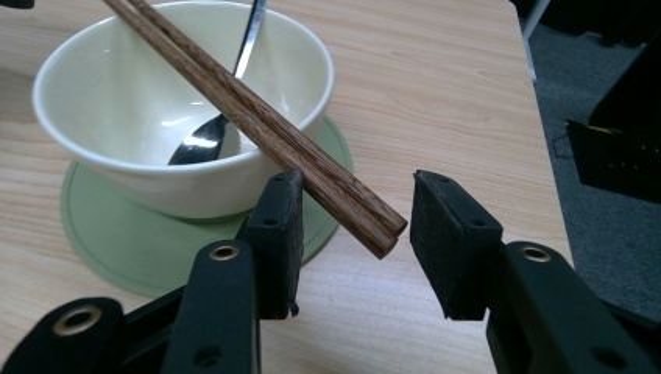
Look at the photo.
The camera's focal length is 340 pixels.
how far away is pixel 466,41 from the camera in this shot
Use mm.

318

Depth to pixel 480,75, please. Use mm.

285

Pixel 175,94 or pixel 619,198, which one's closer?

pixel 175,94

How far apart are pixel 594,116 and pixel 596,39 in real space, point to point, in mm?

803

